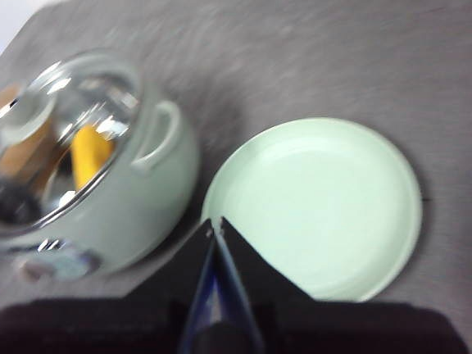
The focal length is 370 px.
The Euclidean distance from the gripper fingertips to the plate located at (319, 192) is 254 millimetres.
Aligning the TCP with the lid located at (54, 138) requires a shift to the left.
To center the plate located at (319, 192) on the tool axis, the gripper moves 103 millimetres right and 93 millimetres down.
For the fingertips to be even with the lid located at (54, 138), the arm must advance 340 millimetres.
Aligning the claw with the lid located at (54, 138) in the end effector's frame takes 208 millimetres left and 80 millimetres down.
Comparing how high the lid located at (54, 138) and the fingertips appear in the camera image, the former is higher.
